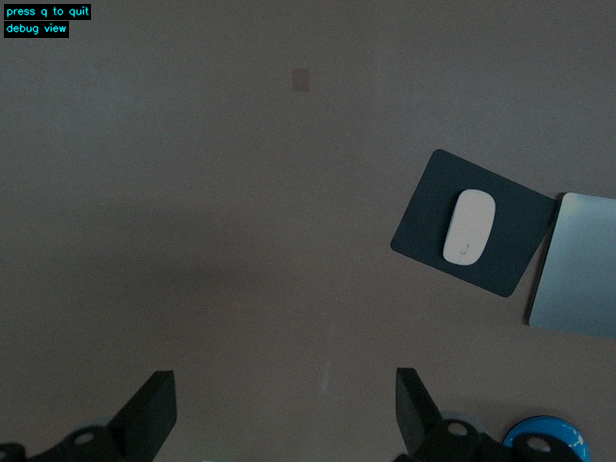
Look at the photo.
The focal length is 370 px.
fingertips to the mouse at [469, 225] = 44.2 cm
